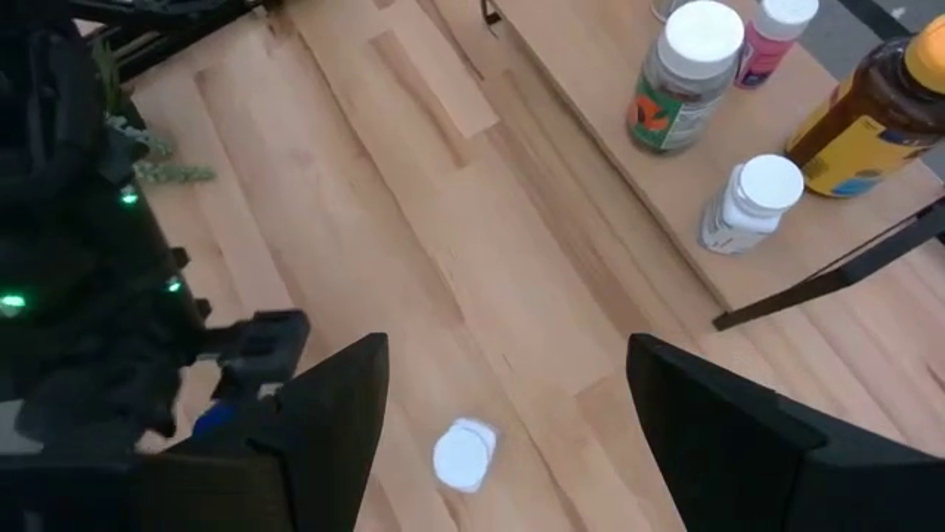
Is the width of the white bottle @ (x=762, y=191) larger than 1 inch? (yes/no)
yes
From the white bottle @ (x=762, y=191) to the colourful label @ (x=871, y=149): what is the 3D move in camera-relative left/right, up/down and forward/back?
right 3.0 inches, up 1.1 inches and forward 0.2 inches
